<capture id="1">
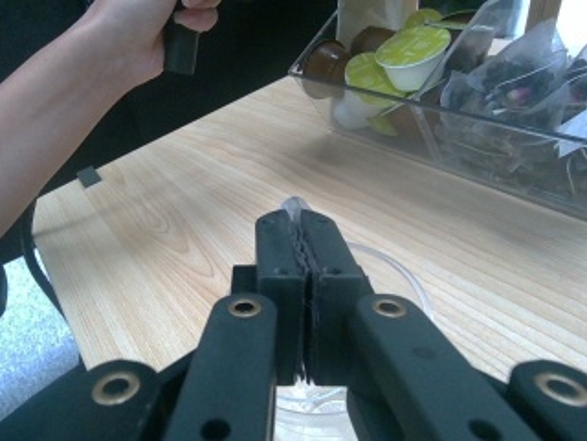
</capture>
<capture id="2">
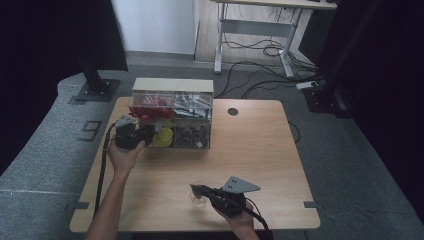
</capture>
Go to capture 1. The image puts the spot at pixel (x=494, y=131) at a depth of 0.258 m.
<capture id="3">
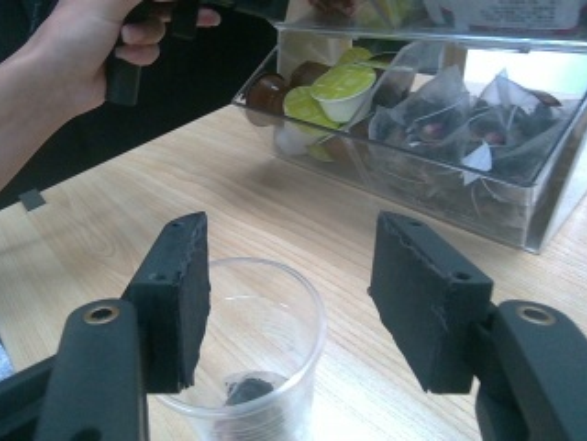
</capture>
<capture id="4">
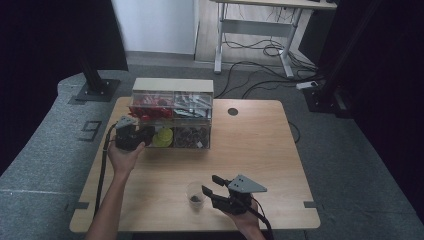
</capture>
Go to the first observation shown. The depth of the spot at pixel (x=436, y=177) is 0.334 m.
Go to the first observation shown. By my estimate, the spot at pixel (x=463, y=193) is 0.312 m from the camera.
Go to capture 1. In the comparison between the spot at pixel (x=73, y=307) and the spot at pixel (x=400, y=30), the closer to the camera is the spot at pixel (x=73, y=307).
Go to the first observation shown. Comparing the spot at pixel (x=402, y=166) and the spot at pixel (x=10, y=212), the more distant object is the spot at pixel (x=402, y=166).
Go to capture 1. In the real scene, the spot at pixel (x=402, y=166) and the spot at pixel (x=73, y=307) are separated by 0.287 m, point to point.
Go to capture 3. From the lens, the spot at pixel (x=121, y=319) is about 0.063 m away.
